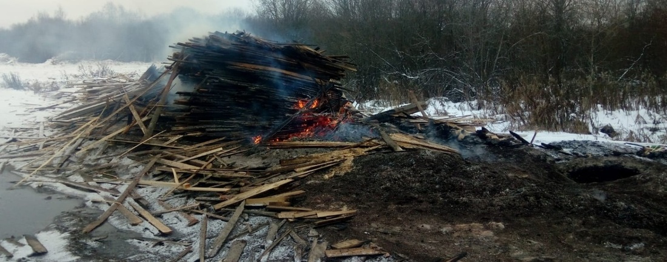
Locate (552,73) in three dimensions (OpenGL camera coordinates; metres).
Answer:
(7.03, 1.86, -13.74)

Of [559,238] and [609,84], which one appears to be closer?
[559,238]

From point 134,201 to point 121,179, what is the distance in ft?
3.50

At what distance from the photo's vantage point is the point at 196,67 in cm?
840

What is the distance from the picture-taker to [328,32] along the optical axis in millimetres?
19719

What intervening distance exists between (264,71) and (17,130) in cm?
654

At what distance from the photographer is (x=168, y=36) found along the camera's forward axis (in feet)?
71.5

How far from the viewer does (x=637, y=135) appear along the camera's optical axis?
791 cm

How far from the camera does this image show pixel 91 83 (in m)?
13.0

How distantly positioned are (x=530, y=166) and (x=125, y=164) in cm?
630

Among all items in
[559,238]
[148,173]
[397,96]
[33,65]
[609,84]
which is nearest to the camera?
[559,238]

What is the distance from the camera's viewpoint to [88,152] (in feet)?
26.0

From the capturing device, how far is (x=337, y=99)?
8664 mm

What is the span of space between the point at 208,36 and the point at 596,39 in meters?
12.1

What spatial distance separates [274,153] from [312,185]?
153 centimetres

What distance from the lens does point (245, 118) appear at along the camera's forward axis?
300 inches

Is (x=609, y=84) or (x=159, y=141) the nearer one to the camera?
(x=159, y=141)

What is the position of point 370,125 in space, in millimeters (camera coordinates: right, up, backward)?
(670, 94, -7824)

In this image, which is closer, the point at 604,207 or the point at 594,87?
the point at 604,207

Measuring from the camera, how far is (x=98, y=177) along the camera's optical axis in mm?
6750

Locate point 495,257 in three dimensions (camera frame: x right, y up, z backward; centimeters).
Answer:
(137, -107, -363)

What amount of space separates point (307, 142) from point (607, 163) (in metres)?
4.40

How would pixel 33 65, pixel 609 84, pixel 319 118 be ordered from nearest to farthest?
pixel 319 118 → pixel 609 84 → pixel 33 65
